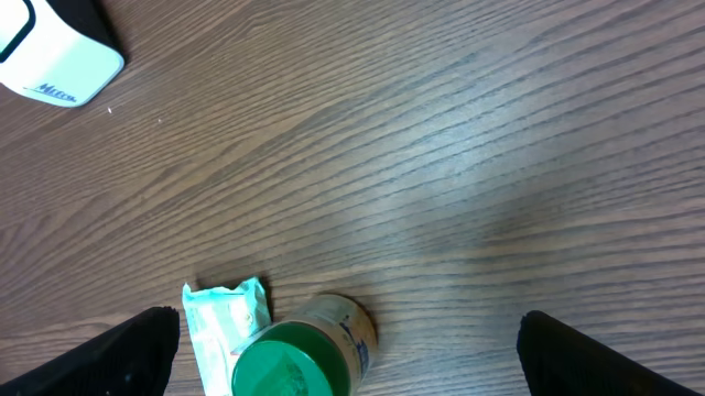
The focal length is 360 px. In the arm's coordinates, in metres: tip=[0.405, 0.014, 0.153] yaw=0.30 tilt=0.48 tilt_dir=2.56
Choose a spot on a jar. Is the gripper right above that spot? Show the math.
Jar: at (303, 358)
Where the gripper would land: (424, 233)
Offset right in the image ≈ -0.052 m
Offset up in the image ≈ -0.057 m
Image right, in the arm's axes = (cos(yaw), sin(yaw)) = (cos(0.30), sin(0.30)) = (0.955, 0.296)
Image up, in the arm's axes = (-sin(yaw), cos(yaw)) = (-0.296, 0.955)
Move = offset right × image right + offset up × image up = -0.052 × (0.955, 0.296) + (-0.057) × (-0.296, 0.955) = (-0.033, -0.070) m
Target = tip + move = (0.405, 0.014) + (-0.033, -0.070) = (0.372, -0.056) m
Distance to move = √((-0.033)² + (-0.070)²) = 0.077 m
Lined up (within 0.02 m)? 0.077 ≥ 0.02, so no
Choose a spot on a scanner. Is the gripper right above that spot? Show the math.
Scanner: at (55, 55)
Where the gripper would land: (424, 233)
Offset right in the image ≈ -0.291 m
Offset up in the image ≈ 0.137 m
Image right, in the arm's axes = (cos(yaw), sin(yaw)) = (cos(0.30), sin(0.30)) = (0.955, 0.296)
Image up, in the arm's axes = (-sin(yaw), cos(yaw)) = (-0.296, 0.955)
Move = offset right × image right + offset up × image up = -0.291 × (0.955, 0.296) + 0.137 × (-0.296, 0.955) = (-0.318, 0.045) m
Target = tip + move = (0.405, 0.014) + (-0.318, 0.045) = (0.087, 0.059) m
Distance to move = √((-0.318)² + 0.045²) = 0.321 m
Lined up (within 0.02 m)? 0.321 ≥ 0.02, so no
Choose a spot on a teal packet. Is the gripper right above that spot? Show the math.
Teal packet: at (226, 319)
Where the gripper would land: (424, 233)
Offset right in the image ≈ -0.146 m
Offset up in the image ≈ -0.071 m
Image right, in the arm's axes = (cos(yaw), sin(yaw)) = (cos(0.30), sin(0.30)) = (0.955, 0.296)
Image up, in the arm's axes = (-sin(yaw), cos(yaw)) = (-0.296, 0.955)
Move = offset right × image right + offset up × image up = -0.146 × (0.955, 0.296) + (-0.071) × (-0.296, 0.955) = (-0.118, -0.111) m
Target = tip + move = (0.405, 0.014) + (-0.118, -0.111) = (0.287, -0.097) m
Distance to move = √((-0.118)² + (-0.111)²) = 0.162 m
Lined up (within 0.02 m)? 0.162 ≥ 0.02, so no
